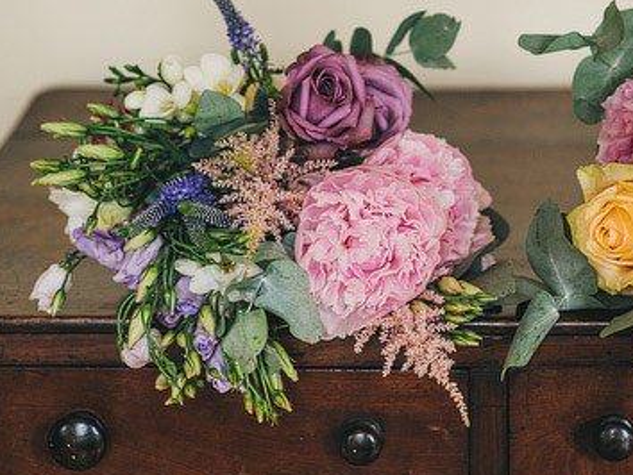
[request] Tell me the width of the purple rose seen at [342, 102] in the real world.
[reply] 9.2 centimetres
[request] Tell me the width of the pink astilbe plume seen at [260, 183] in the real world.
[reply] 7.7 centimetres
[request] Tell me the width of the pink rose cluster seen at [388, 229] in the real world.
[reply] 9.8 centimetres
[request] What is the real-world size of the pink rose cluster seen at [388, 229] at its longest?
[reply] 14.0 centimetres
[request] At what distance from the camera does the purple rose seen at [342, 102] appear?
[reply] 111.7 centimetres
